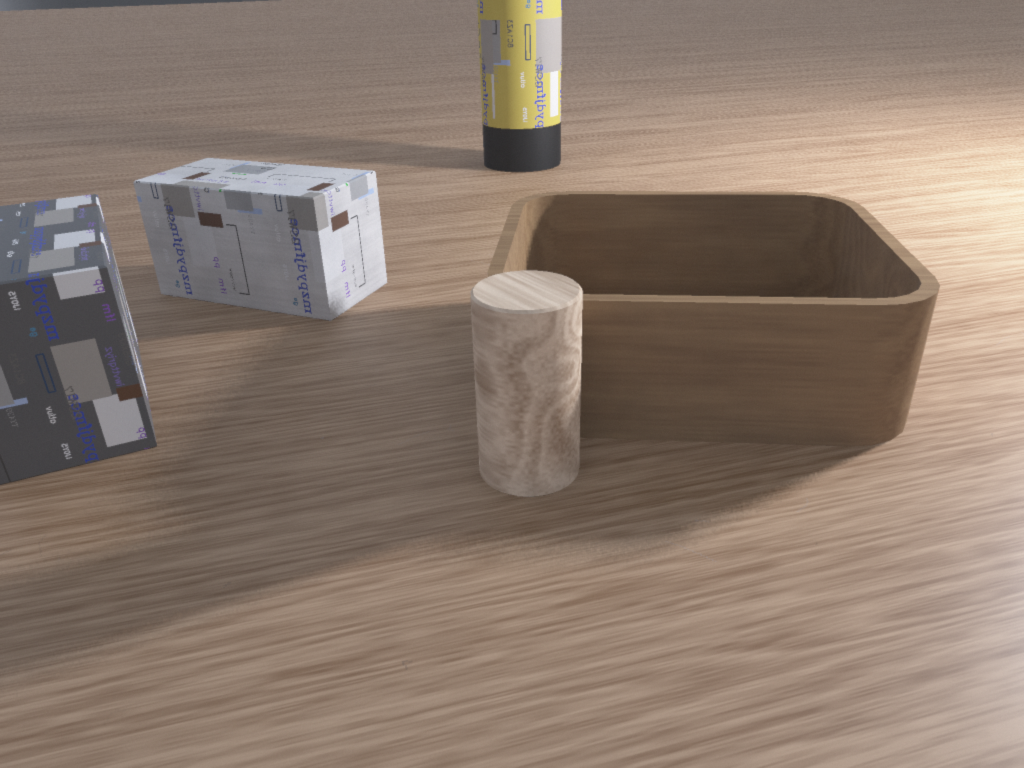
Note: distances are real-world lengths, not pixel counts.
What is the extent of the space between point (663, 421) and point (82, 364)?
233mm

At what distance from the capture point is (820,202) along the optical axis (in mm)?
428

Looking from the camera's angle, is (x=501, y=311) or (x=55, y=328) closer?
(x=501, y=311)

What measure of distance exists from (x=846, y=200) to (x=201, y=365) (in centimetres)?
34.8

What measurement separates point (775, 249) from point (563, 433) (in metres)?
0.223

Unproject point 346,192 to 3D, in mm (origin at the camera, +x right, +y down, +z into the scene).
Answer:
(-93, -108, 446)

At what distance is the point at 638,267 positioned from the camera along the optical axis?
461 millimetres

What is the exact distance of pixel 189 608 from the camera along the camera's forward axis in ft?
0.834

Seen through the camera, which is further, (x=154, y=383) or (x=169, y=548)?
(x=154, y=383)

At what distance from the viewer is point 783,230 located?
0.442m

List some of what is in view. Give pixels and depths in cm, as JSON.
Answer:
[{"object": "cylinder", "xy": [527, 380], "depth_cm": 27.7}, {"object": "bin", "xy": [732, 341], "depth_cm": 31.0}]

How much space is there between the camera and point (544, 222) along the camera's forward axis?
44.9cm

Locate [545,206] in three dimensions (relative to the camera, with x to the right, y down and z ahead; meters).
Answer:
(0.019, -0.099, 0.445)

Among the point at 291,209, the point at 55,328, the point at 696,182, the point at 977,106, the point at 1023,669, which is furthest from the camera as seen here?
the point at 977,106

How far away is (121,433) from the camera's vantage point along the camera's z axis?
1.082ft

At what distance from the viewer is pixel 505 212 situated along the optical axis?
2.088 feet

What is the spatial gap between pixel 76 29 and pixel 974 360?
3.029m

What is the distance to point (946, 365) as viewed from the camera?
38.7cm
